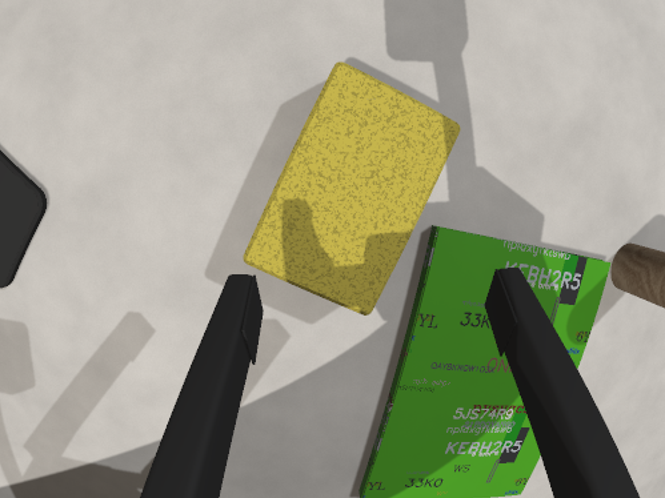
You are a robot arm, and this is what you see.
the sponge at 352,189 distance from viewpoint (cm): 18.5
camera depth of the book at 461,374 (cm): 23.8
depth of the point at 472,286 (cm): 22.7
